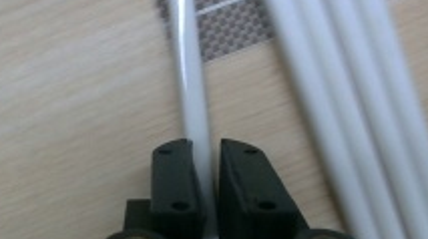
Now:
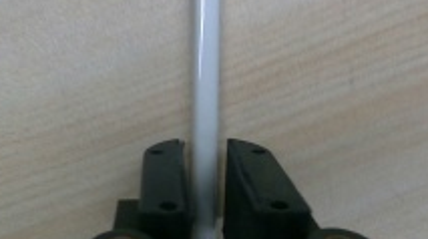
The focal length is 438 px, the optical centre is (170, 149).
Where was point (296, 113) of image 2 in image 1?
out of view
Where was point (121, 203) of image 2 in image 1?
on the gripper
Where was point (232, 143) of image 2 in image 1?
on the gripper
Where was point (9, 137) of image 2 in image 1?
out of view
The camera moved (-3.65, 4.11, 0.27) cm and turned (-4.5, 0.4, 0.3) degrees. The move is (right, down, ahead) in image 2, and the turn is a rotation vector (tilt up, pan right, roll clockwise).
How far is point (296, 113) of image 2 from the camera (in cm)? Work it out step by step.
Same point in image 1: out of view, so can't triangulate
Estimated depth ~ 11.2 cm
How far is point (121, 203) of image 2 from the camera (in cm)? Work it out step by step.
Same point in image 1: it moves with the camera, so can't triangulate
Estimated depth ~ 8.7 cm
